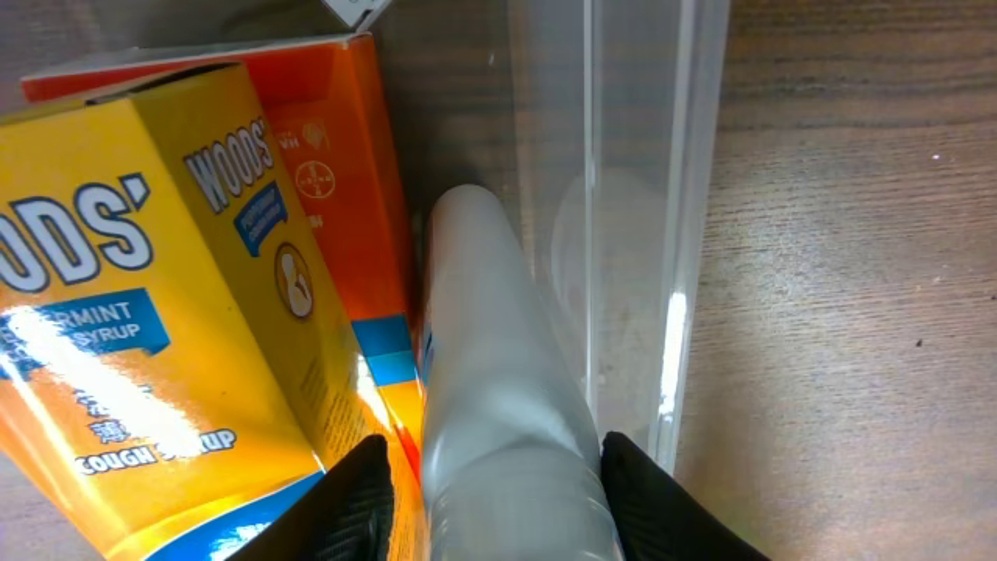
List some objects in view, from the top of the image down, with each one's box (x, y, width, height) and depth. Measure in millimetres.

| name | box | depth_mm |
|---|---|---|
| clear plastic container | [0, 0, 729, 469] | 157 |
| orange medicine box | [22, 34, 402, 435] | 107 |
| yellow cough syrup box | [0, 64, 424, 497] | 85 |

